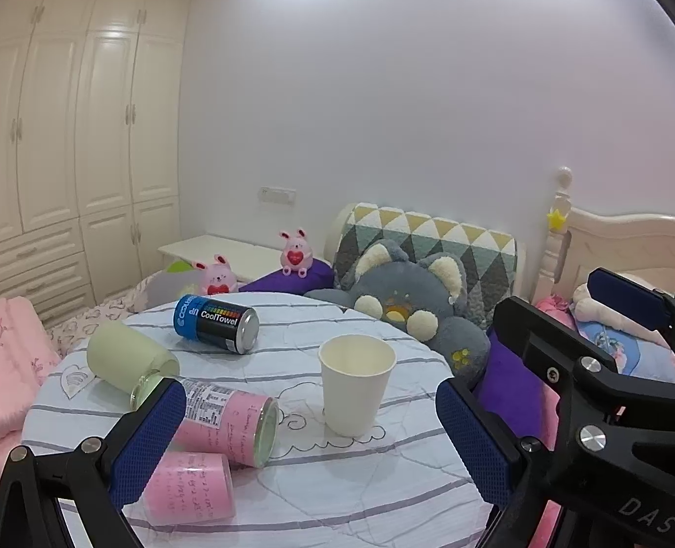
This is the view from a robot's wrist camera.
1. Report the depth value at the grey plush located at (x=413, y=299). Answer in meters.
0.90 m
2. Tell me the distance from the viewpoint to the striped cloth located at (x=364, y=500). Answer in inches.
8 in
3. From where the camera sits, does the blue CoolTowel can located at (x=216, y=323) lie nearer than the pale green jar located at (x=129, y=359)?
No
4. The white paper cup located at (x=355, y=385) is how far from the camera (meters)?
0.24 m
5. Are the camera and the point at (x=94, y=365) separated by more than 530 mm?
No
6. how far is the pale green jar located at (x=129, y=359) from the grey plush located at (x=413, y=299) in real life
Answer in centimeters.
79 cm
